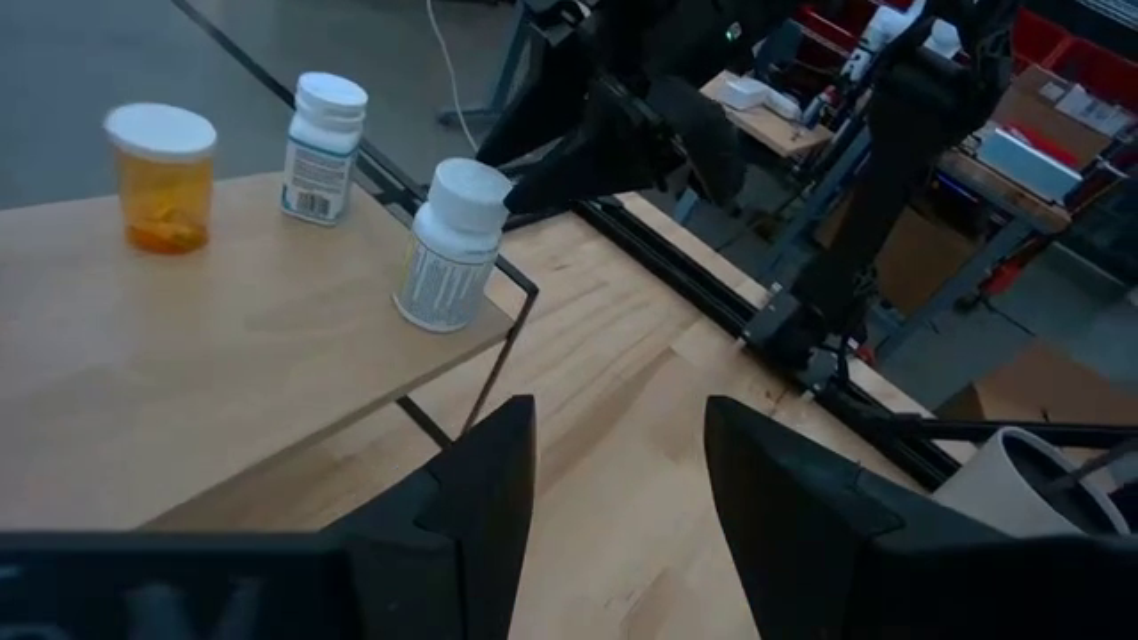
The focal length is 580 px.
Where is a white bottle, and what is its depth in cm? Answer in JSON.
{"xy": [326, 127], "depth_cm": 33.9}
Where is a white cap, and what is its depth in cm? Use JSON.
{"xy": [160, 132], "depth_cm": 27.9}
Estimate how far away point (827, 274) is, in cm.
67.5
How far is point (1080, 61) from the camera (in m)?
3.241
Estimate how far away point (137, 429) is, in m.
0.239
